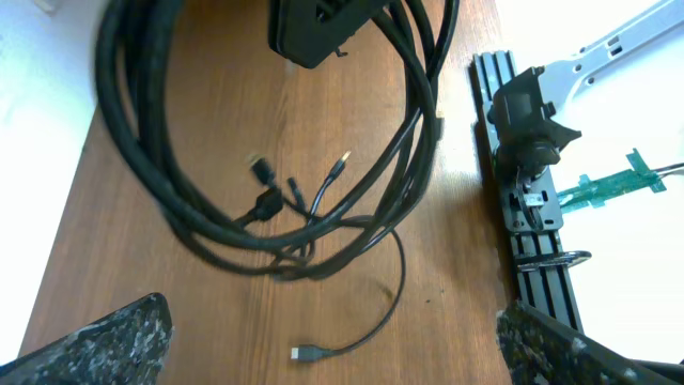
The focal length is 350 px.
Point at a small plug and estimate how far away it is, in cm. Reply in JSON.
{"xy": [307, 353], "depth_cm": 45.2}
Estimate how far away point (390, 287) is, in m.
0.471
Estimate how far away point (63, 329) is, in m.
0.539
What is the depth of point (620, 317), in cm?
40.8
